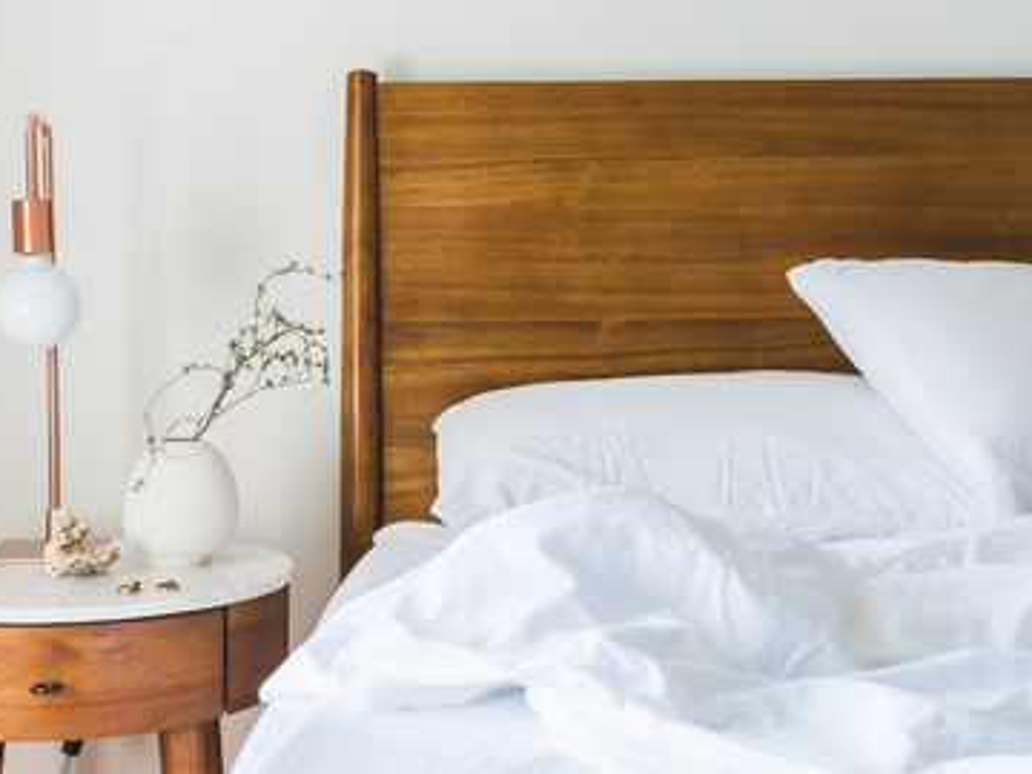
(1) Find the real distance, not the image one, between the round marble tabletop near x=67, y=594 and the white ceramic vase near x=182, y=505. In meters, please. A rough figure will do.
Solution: Close to 0.15 m.
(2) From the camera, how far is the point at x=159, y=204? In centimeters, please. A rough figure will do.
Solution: Looks like 186 cm.
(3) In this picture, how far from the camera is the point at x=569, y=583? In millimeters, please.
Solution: 1002 mm or so.
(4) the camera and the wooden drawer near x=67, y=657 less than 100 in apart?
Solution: Yep.
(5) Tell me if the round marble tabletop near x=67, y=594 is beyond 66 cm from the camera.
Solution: Yep.
